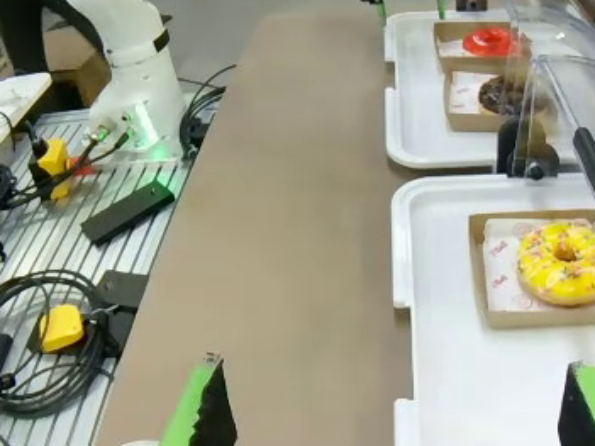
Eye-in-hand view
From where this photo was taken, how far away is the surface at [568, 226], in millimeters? ~544 millimeters
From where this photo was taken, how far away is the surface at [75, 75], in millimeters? ~2418 millimeters
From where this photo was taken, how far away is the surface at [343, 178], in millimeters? ~713 millimeters
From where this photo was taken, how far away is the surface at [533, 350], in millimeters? ~484 millimeters
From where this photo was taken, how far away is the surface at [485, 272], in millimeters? ~553 millimeters
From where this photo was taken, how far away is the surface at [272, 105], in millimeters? ~874 millimeters
